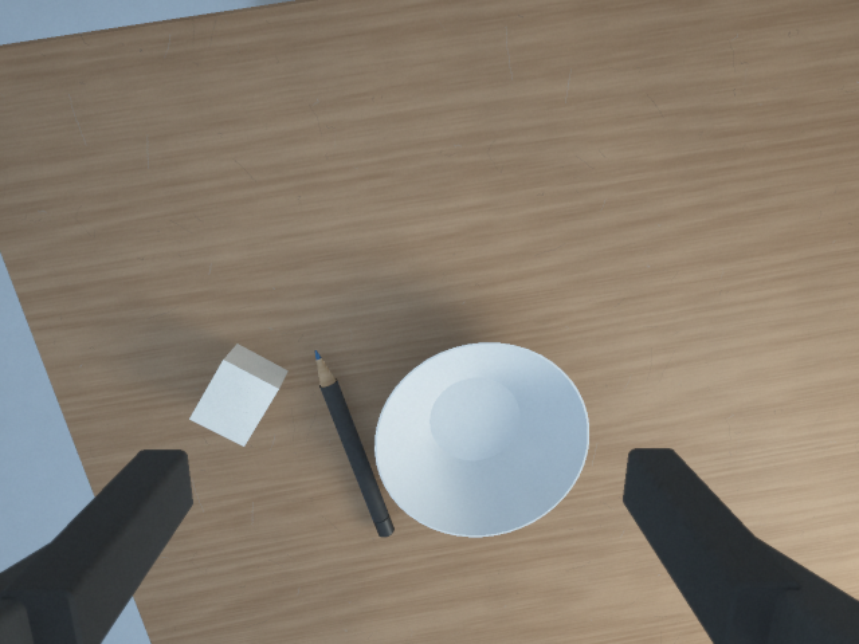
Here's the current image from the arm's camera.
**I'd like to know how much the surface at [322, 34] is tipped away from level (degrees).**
0°

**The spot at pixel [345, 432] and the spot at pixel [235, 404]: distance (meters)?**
0.064 m

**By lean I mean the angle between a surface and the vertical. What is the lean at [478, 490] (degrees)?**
47°

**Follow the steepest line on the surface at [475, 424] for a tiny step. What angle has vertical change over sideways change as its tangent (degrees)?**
0°

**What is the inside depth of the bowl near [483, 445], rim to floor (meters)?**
0.030 m

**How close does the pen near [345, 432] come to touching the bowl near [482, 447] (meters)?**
0.025 m

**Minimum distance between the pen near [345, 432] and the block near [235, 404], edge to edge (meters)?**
0.018 m

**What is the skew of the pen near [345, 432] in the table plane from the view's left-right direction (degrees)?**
73°

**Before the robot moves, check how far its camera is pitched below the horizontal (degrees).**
73°

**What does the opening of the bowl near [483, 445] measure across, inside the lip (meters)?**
0.116 m

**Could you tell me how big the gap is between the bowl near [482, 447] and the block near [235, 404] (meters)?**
0.055 m

